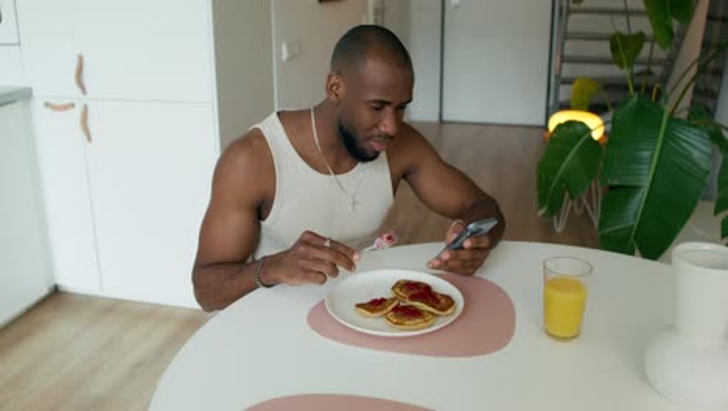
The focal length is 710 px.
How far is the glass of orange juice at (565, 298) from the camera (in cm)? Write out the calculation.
Opposite edges: (567, 256), (567, 340)
Actual size ~ 14.1 cm
Size in pixels = 340 - 256 = 84 px
Distance from the camera = focal length * actual size / size in pixels = 710 * 14.1 / 84 = 119.2 cm
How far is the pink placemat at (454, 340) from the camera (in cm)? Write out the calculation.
Opposite edges: (307, 315), (515, 315)
Actual size ~ 35.1 cm
Size in pixels = 515 - 307 = 208 px
Distance from the camera = focal length * actual size / size in pixels = 710 * 35.1 / 208 = 119.8 cm
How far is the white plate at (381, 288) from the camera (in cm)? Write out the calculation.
Opposite edges: (324, 302), (464, 302)
Actual size ~ 26.5 cm
Size in pixels = 464 - 324 = 140 px
Distance from the camera = focal length * actual size / size in pixels = 710 * 26.5 / 140 = 134.4 cm
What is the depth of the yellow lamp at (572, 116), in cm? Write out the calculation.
Opposite edges: (548, 120), (605, 127)
Actual size ~ 30.8 cm
Size in pixels = sqrt((605 - 548)**2 + (127 - 120)**2) = 57 px
Distance from the camera = focal length * actual size / size in pixels = 710 * 30.8 / 57 = 383.6 cm
